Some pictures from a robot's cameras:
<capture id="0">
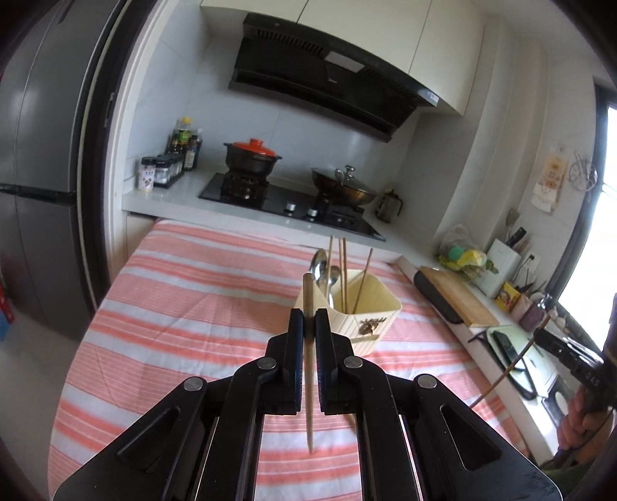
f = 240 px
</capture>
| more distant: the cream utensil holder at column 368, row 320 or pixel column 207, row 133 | Pixel column 207, row 133 |
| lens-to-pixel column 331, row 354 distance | 8.6 centimeters |
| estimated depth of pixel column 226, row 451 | 4.1 centimeters |
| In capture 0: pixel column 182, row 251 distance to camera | 53.4 centimeters |
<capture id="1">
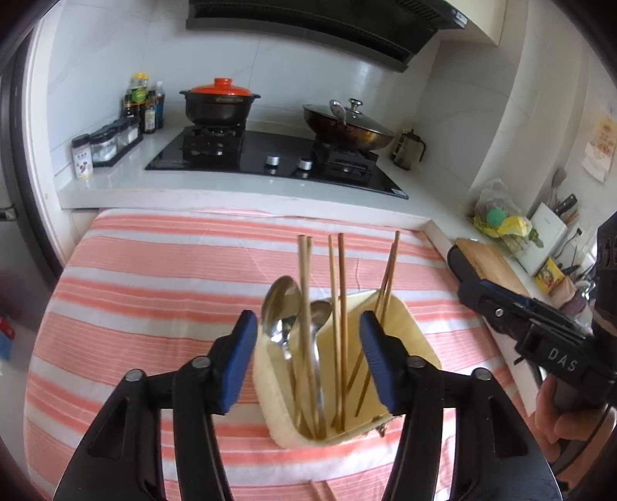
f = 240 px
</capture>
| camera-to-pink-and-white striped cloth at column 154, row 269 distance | 33.7 centimeters |
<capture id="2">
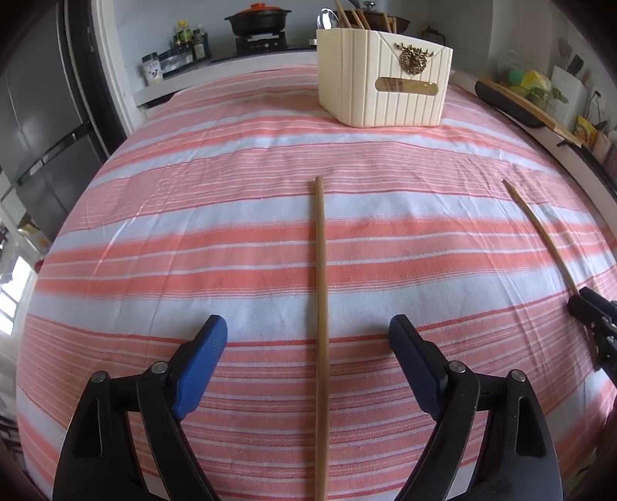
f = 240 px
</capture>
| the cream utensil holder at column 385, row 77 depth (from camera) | 20.2 centimeters |
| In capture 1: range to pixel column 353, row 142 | 63.6 centimeters |
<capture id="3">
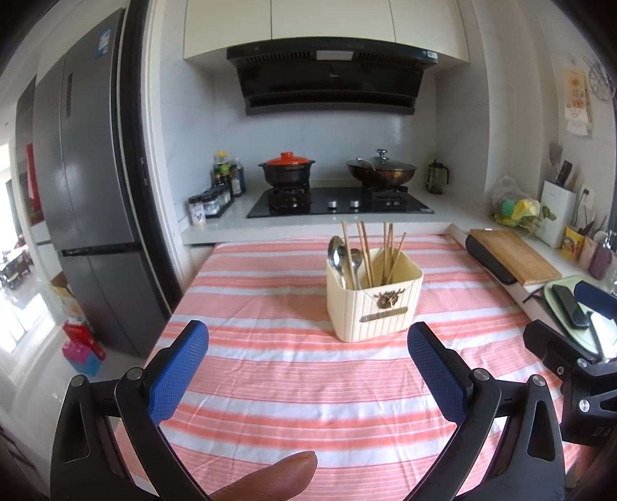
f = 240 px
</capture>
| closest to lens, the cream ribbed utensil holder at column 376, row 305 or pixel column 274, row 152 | The cream ribbed utensil holder at column 376, row 305 |
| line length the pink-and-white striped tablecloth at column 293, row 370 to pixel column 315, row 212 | 63.8 centimeters |
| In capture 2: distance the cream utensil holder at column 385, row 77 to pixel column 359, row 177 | 14.3 centimeters |
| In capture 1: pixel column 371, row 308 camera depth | 25.4 centimeters |
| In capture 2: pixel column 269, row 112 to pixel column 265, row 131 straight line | 6.9 centimeters |
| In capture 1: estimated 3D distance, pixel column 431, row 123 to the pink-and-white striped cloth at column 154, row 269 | 114.5 centimeters |
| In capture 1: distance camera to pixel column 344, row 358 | 22.9 centimeters |
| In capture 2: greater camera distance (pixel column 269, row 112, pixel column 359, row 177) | Pixel column 269, row 112 |
